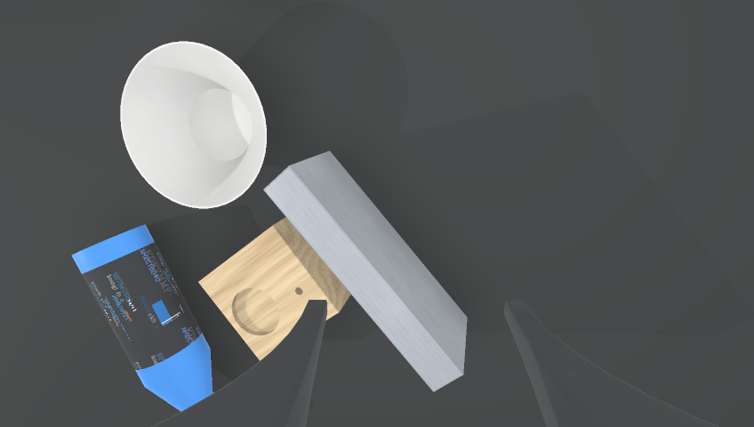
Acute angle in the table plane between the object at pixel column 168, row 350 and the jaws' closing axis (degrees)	66
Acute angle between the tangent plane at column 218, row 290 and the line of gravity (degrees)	90
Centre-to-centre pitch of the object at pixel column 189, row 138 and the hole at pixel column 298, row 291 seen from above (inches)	4.9
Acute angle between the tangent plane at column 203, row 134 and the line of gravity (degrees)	90
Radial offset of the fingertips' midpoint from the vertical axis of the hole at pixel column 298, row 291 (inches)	4.4
